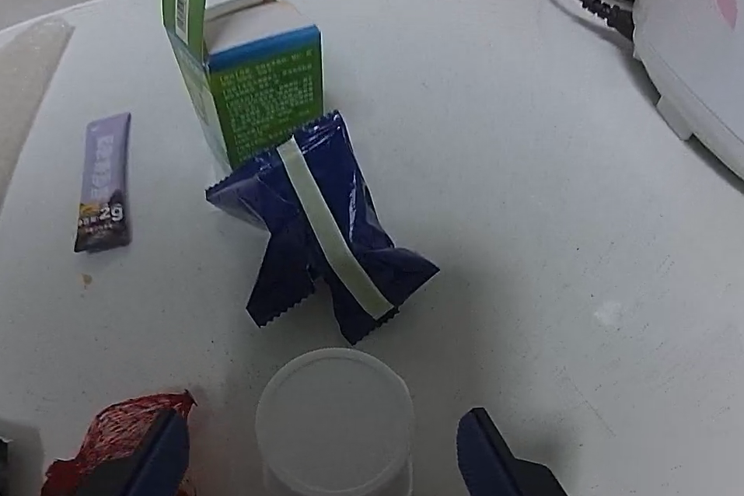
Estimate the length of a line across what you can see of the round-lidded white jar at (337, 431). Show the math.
Actual size: about 3.6 cm
Opposite edges: (255, 431), (413, 431)
Apparent size = 413 - 255 = 158 px
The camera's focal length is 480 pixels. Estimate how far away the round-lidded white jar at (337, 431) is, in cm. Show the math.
Distance = focal length * actual size / apparent size = 480 * 3.6 / 158 = 10.9 cm
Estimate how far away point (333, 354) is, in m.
0.112
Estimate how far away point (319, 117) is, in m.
0.204
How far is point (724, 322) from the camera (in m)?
0.182
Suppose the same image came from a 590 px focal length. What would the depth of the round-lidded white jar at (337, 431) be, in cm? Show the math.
Distance = focal length * actual size / apparent size = 590 * 3.6 / 158 = 13.4 cm
